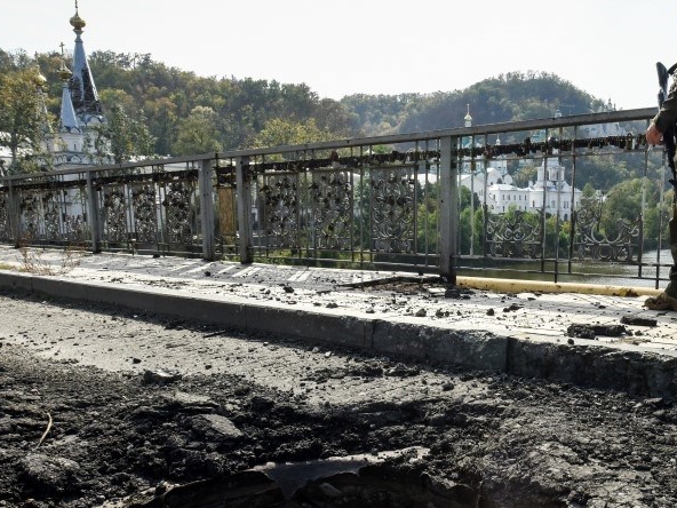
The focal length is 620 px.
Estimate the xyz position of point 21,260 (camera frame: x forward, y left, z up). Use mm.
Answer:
(11778, 5116, -103)

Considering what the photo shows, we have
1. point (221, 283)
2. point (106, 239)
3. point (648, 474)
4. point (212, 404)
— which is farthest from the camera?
point (106, 239)

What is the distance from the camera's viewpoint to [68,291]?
25.2 ft

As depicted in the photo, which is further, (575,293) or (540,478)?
(575,293)

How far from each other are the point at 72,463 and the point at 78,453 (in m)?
0.09

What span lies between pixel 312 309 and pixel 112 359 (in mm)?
1329

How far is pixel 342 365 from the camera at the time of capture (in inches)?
154

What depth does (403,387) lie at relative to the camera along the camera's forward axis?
3.36 metres

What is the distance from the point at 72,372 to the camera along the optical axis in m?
4.16

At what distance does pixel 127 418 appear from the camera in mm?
3214

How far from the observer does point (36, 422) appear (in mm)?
3243

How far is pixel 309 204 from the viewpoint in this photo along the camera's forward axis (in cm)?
798

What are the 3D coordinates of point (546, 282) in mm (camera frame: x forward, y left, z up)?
(5893, -2058, -282)

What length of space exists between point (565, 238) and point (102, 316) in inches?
172

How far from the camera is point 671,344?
300 centimetres

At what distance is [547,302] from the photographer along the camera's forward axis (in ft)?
16.0

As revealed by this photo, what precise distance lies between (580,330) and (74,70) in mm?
69533

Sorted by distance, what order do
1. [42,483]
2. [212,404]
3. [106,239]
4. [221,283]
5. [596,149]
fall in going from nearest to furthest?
[42,483] → [212,404] → [596,149] → [221,283] → [106,239]

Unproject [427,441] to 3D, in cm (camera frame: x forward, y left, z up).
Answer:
(273, -40, -83)

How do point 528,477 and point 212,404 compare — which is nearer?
point 528,477

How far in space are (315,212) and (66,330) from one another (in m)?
3.08

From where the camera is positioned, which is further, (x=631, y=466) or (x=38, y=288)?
(x=38, y=288)

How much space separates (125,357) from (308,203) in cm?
386
